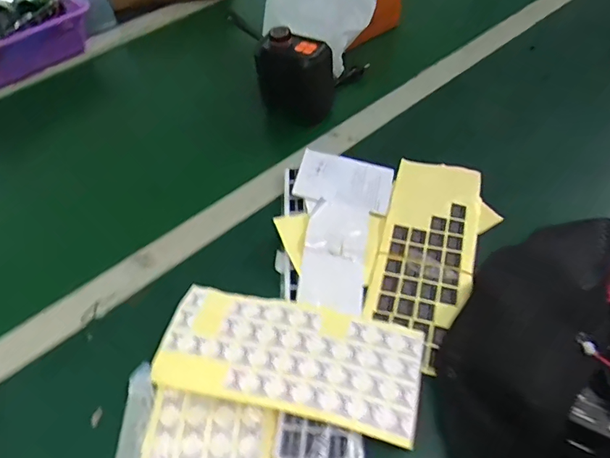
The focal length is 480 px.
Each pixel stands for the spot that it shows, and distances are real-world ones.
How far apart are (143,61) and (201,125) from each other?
144 mm

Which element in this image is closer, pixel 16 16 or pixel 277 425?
pixel 277 425

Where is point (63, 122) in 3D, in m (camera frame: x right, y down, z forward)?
(-0.482, -0.212, 0.955)

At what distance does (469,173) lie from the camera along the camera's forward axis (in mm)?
510

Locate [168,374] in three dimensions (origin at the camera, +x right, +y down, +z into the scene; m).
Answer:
(-0.109, 0.116, 0.382)

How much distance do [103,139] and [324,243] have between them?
69.4 centimetres

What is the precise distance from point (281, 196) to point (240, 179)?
1.460 ft

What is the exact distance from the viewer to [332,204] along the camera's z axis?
1.537 ft

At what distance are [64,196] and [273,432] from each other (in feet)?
2.868

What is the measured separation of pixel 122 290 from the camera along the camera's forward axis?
0.450 metres

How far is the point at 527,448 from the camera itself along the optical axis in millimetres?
319

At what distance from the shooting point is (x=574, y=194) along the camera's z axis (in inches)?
25.37

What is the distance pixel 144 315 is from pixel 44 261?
75.4 cm

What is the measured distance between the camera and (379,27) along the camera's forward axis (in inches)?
28.25

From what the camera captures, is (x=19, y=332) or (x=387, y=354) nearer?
(x=387, y=354)

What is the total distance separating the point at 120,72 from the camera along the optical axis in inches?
34.13

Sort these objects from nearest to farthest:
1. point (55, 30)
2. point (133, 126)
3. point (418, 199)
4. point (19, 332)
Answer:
point (19, 332), point (418, 199), point (55, 30), point (133, 126)

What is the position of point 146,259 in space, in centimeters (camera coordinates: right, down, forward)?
(-15.7, 3.0, 47.4)

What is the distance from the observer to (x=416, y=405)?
1.174ft

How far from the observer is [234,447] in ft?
1.146

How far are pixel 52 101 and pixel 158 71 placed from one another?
9.89 inches

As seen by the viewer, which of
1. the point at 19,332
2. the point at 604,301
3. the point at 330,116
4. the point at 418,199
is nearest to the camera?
the point at 604,301

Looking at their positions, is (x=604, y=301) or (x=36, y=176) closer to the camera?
(x=604, y=301)
